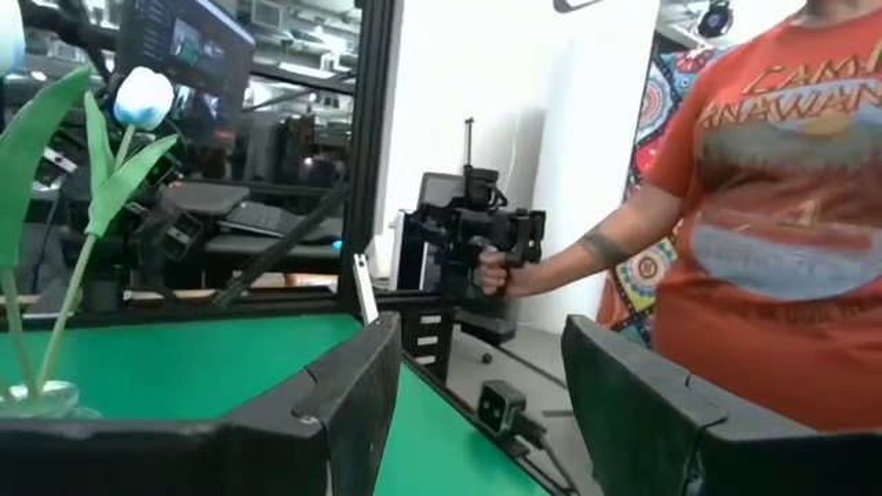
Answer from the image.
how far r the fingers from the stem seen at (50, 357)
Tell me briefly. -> About 308 millimeters straight-line.
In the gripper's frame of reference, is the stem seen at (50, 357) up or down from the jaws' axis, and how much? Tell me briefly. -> Go 100 millimeters down.
